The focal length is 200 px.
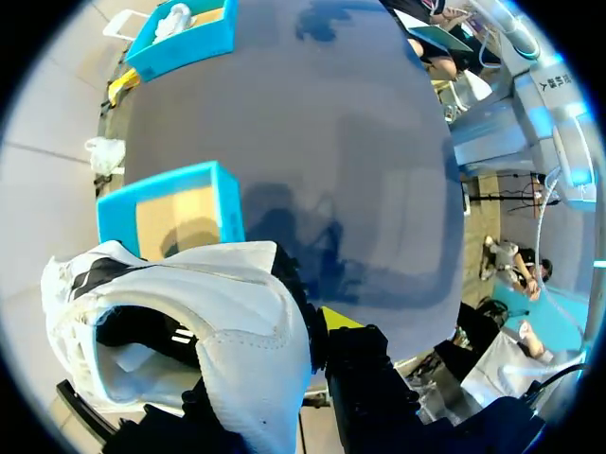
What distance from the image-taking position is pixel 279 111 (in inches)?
15.94

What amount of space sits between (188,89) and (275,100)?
25.0cm

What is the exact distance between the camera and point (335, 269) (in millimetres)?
446

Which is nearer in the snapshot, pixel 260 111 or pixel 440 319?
pixel 260 111

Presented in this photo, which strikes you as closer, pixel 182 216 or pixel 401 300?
pixel 182 216

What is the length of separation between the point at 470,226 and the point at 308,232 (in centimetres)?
178.7

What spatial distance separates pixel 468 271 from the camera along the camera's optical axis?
1.40 m

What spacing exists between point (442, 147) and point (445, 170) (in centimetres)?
7.6

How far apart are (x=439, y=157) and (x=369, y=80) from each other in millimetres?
299

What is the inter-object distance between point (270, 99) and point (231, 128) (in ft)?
0.38

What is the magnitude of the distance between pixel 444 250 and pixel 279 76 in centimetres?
66.1

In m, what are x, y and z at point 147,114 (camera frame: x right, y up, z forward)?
(-0.433, 0.327, 0.363)

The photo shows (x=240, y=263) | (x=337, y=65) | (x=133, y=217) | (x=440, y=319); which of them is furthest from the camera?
(x=440, y=319)

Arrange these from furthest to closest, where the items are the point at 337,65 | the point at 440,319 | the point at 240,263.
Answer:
the point at 440,319 → the point at 337,65 → the point at 240,263

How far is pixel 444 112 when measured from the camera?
2.915 feet

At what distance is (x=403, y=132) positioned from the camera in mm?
439

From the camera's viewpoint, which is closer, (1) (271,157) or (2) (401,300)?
(1) (271,157)

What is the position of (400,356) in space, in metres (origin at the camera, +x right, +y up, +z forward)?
(0.317, -0.401, 0.494)

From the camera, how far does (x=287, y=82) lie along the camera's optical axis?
0.40 metres

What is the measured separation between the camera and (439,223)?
0.47 metres

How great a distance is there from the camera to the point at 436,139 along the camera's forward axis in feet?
1.48

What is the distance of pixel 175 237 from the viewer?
397 millimetres

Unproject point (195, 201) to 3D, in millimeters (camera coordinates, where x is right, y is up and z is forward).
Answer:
(-234, 65, 397)
